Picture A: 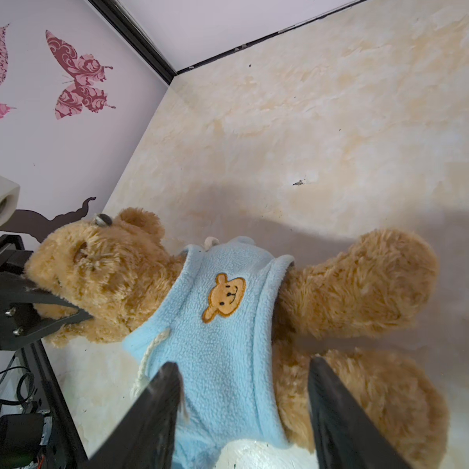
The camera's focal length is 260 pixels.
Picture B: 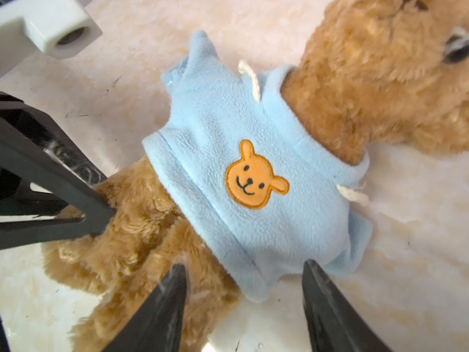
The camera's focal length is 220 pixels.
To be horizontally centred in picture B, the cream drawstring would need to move left.
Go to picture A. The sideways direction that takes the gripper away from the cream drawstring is right.
